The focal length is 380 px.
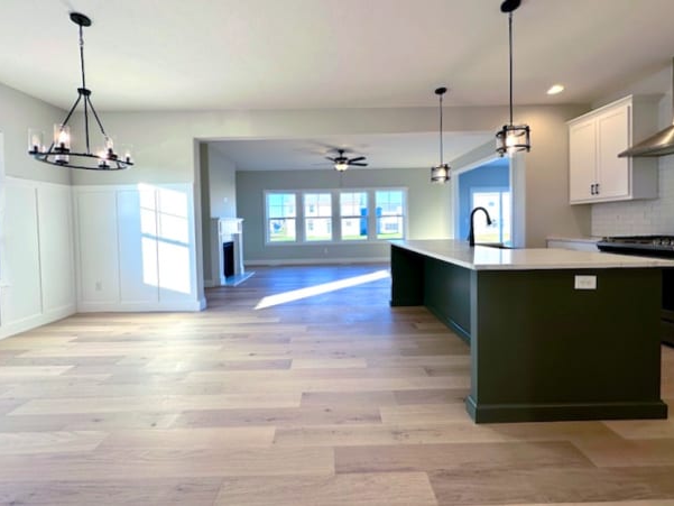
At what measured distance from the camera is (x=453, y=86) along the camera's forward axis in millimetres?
4319

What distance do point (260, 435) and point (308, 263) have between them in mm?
9010

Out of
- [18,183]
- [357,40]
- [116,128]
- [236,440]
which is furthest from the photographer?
[116,128]

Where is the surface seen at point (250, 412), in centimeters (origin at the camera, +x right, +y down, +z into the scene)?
(-53, 98, 231)

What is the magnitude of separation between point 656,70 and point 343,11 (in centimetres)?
347

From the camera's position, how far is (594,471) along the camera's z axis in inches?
67.8

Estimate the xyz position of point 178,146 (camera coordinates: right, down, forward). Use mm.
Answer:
(-2127, -1433, 5061)

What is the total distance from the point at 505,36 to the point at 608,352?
259 cm

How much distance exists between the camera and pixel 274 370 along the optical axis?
9.77ft

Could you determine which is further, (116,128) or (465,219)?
(465,219)

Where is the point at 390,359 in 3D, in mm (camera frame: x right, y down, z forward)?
(451, 894, 3178)

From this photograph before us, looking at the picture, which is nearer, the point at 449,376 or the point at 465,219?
the point at 449,376

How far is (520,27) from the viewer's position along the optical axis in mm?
3029

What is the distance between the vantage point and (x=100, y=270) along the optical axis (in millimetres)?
5151

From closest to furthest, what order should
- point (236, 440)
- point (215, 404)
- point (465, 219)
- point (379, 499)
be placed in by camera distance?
point (379, 499) → point (236, 440) → point (215, 404) → point (465, 219)

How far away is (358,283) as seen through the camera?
7320mm

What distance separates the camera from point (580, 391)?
2.17 metres

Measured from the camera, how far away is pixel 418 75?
397 centimetres

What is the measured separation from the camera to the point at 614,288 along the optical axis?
2114mm

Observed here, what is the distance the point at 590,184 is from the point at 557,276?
10.9ft

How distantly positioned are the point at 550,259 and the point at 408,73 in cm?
256

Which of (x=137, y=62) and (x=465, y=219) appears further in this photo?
(x=465, y=219)

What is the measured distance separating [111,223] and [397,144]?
5.22 m
